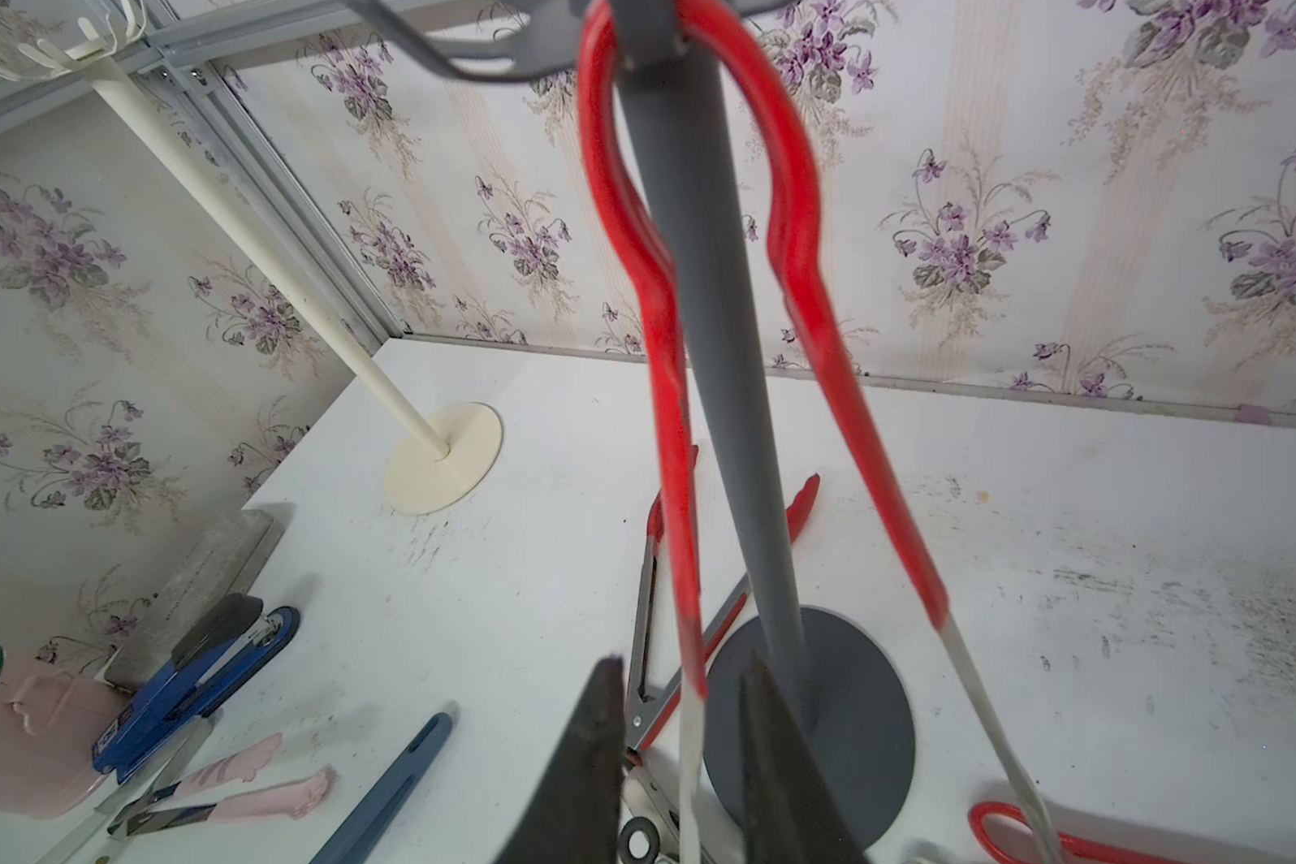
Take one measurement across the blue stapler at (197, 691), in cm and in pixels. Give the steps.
Real size: about 5.6 cm
Edge pixels: (169, 660), (214, 709)
Apparent size = sqrt((214 - 169)^2 + (709 - 660)^2) = 67 px
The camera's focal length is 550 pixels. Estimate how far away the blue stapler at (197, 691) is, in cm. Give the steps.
Distance = focal length * real size / apparent size = 550 * 5.6 / 67 = 46.0 cm
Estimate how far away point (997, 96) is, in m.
0.400
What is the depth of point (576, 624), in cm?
45.2
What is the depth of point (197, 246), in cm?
62.6
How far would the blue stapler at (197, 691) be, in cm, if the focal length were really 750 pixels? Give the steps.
Distance = focal length * real size / apparent size = 750 * 5.6 / 67 = 62.7 cm
